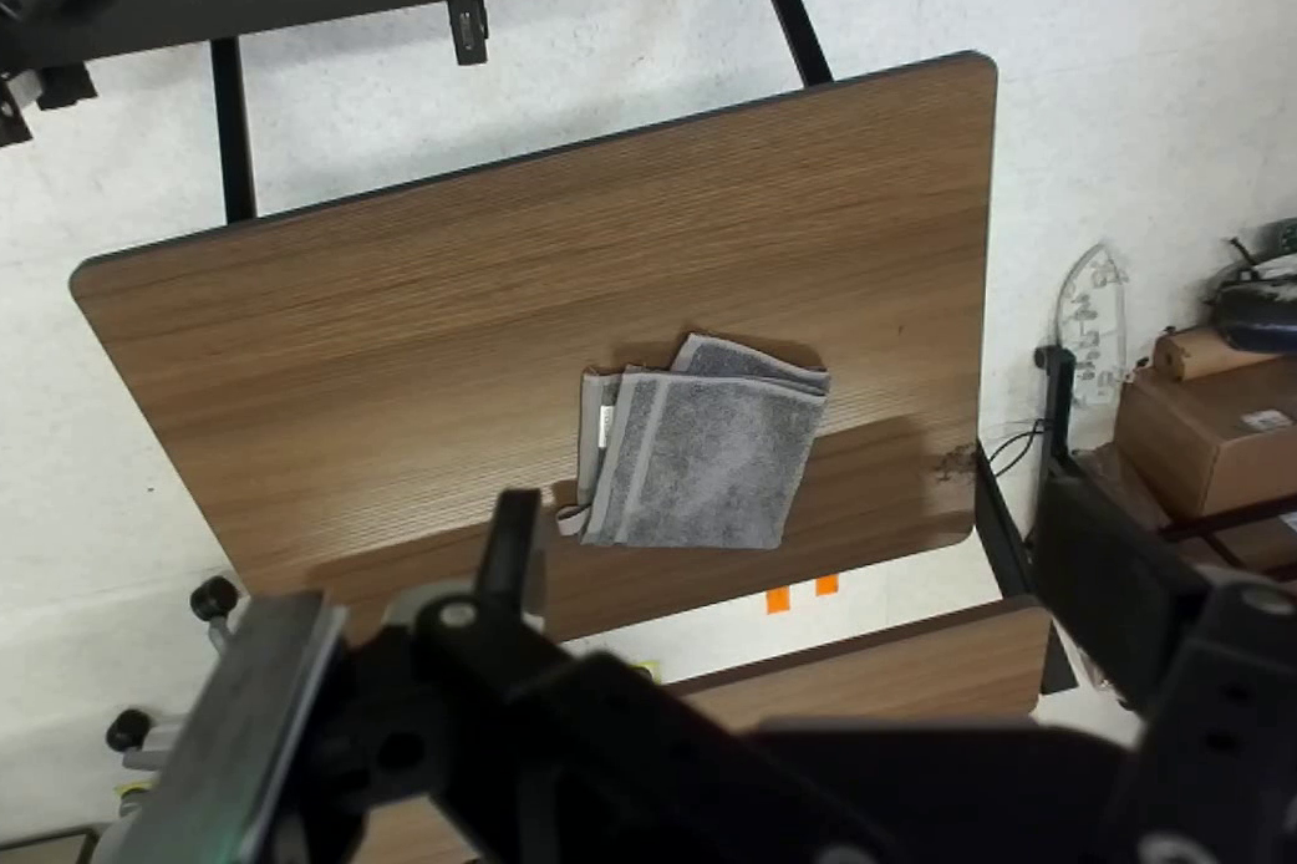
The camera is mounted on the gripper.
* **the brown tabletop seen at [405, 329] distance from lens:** 65.3 centimeters
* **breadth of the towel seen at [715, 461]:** 19.3 centimeters
